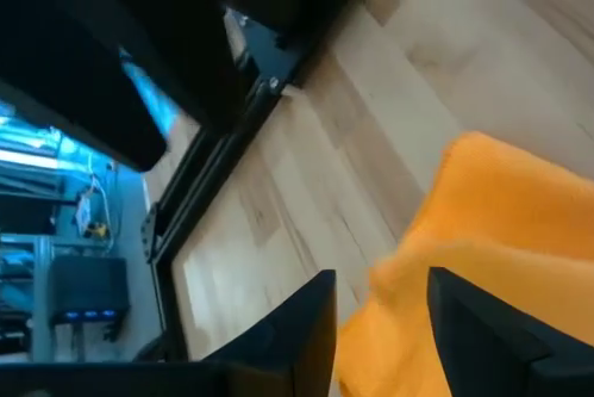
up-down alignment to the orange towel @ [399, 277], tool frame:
down 6 cm
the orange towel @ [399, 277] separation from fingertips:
13 cm
